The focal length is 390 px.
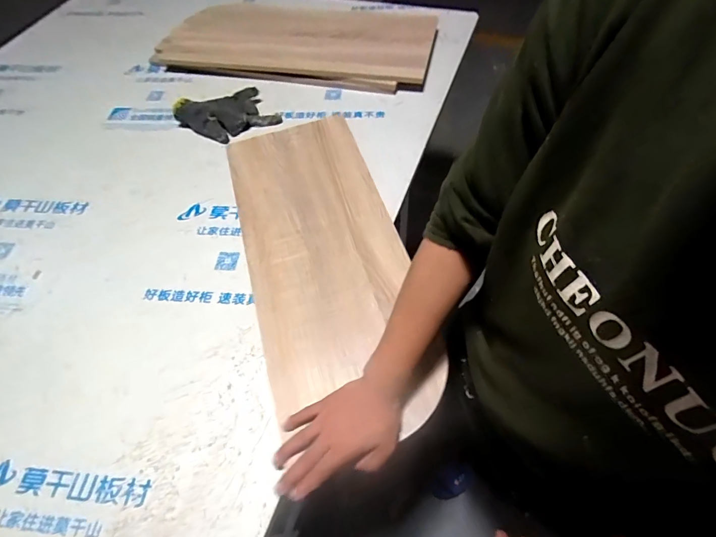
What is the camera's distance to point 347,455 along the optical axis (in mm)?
429

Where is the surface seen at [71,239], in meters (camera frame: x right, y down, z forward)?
(-0.487, -0.048, 0.662)

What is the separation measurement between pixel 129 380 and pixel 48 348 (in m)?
0.15

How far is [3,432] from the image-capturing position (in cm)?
50.6

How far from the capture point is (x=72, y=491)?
463mm

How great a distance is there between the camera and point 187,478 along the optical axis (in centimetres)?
46.0

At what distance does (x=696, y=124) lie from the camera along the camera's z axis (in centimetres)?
17.7

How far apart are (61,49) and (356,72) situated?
2.616 ft

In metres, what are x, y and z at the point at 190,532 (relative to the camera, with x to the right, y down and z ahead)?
(-0.185, 0.292, 0.430)

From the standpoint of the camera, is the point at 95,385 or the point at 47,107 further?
the point at 47,107

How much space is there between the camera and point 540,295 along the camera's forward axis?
0.27m

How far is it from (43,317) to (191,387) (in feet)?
0.92

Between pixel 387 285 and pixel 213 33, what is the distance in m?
0.78

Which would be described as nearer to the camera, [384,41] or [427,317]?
[427,317]

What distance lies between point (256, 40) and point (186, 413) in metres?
0.80

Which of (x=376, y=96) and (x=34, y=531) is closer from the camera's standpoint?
(x=34, y=531)

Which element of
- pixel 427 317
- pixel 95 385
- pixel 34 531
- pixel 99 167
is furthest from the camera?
pixel 99 167

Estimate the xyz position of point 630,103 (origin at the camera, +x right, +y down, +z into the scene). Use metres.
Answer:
(0.135, -0.082, 0.193)

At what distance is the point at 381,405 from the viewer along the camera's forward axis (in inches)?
16.68

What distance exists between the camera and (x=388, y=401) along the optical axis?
1.385 feet

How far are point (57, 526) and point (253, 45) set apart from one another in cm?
90.8

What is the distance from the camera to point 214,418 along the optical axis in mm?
492

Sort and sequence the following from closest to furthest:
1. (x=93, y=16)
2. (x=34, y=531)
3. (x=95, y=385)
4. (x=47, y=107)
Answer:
(x=34, y=531), (x=95, y=385), (x=47, y=107), (x=93, y=16)
